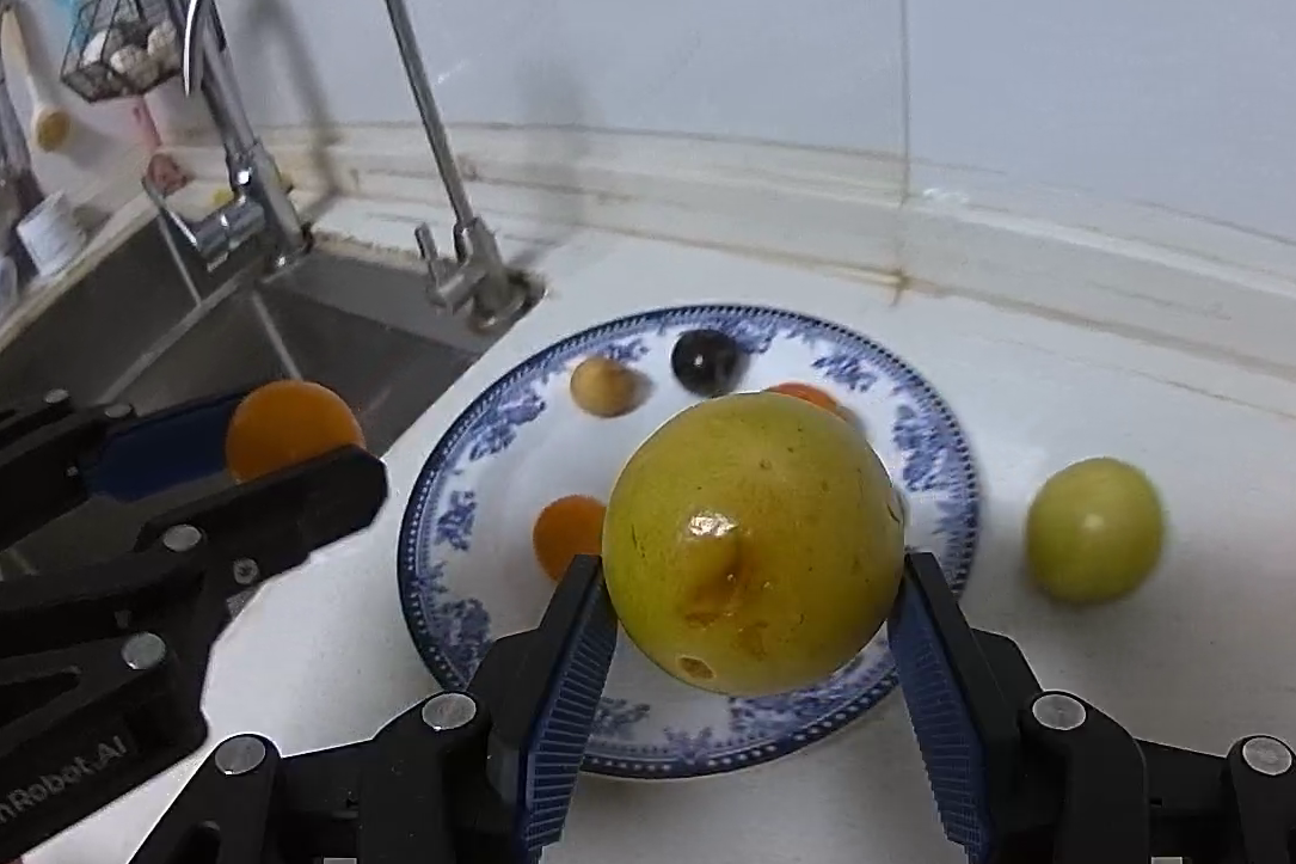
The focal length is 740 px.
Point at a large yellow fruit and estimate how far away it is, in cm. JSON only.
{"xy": [756, 540], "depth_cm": 8.9}
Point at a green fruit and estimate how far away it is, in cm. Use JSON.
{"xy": [1091, 528], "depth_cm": 20.7}
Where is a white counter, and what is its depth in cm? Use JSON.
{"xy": [1254, 667], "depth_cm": 19.2}
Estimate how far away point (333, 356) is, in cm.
41.6
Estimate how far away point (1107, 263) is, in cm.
30.9
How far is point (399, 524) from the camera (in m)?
0.283
